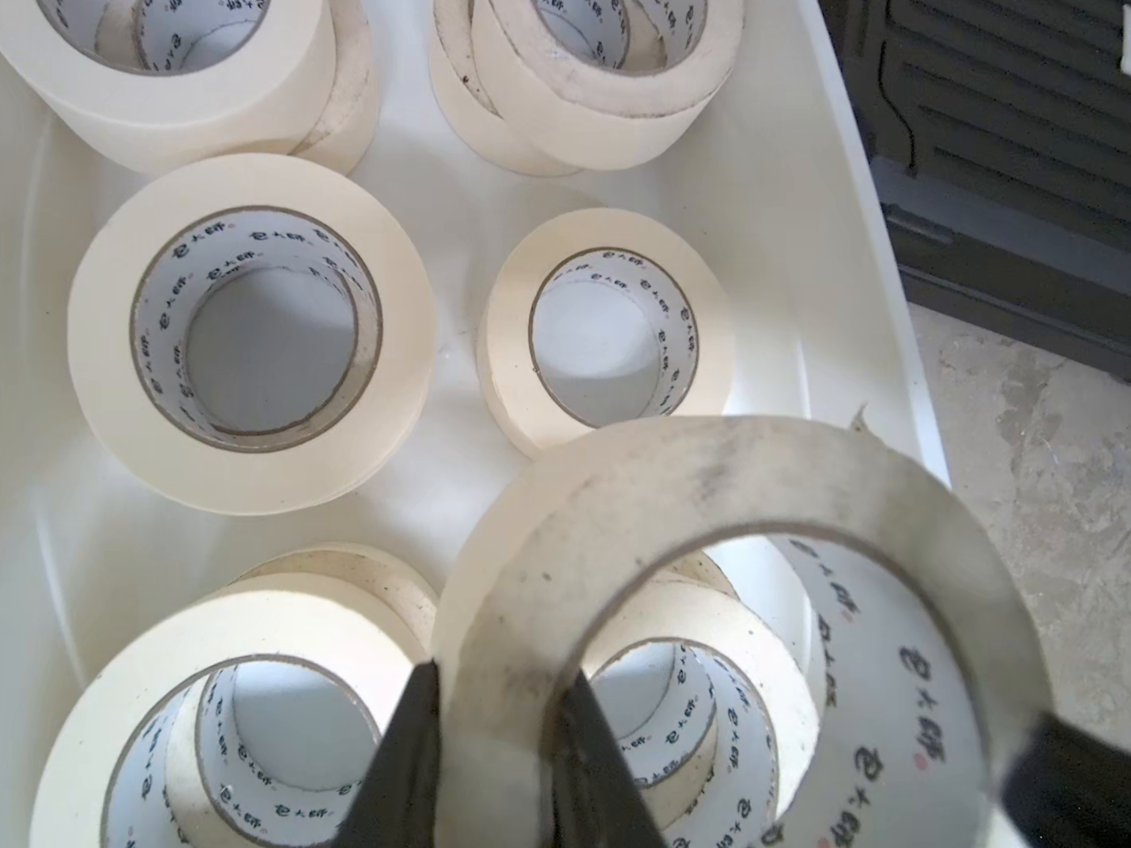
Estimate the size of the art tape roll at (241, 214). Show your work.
Real size ≈ 11.6 cm
Opposite edges: (250, 154), (250, 514)
Apparent size = 514 - 154 = 360 px
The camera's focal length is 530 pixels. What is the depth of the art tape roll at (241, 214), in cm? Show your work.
Distance = focal length · real size / apparent size = 530 · 11.6 / 360 = 17.1 cm
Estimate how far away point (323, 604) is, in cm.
16.9
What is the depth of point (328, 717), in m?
0.230
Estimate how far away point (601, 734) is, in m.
0.076
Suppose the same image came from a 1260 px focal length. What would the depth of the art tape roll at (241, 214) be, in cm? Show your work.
Distance = focal length · real size / apparent size = 1260 · 11.6 / 360 = 40.6 cm
